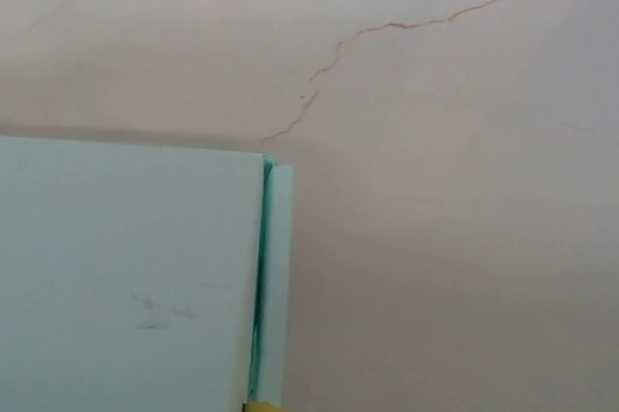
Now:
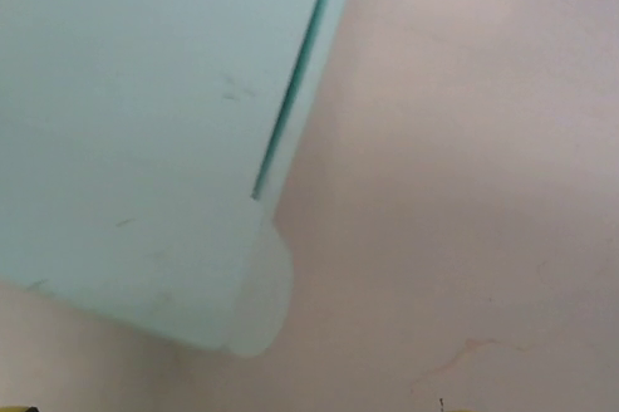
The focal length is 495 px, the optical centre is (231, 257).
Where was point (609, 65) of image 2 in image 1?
out of view
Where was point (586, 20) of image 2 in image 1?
[614, 130]
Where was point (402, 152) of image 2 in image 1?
[417, 360]
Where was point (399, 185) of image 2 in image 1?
[423, 406]
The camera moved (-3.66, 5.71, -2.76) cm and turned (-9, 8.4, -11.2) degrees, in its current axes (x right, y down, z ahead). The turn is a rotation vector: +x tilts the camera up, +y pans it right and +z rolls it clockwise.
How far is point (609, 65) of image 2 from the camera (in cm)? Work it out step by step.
In image 1: out of view, so can't triangulate
Depth ≈ 21.9 cm
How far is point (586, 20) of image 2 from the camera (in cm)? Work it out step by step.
In image 1: (614, 130)
Lens distortion: small
Without the rotation = (614, 130) rotated by (9, -8.4, 11.2) degrees = (544, 128)
Parallax in y = 128 - 20 = 108 px
Pixels from centre = 128 - 257 = -129 px
Depth = (focal length × move down - pixels from centre × move ahead) / parallax = (495 × 5.71 - (-129) × (-2.76)) / 108 = (2826.45 - 356.04) / 108 = 2470.41 / 108 = 22.9 cm
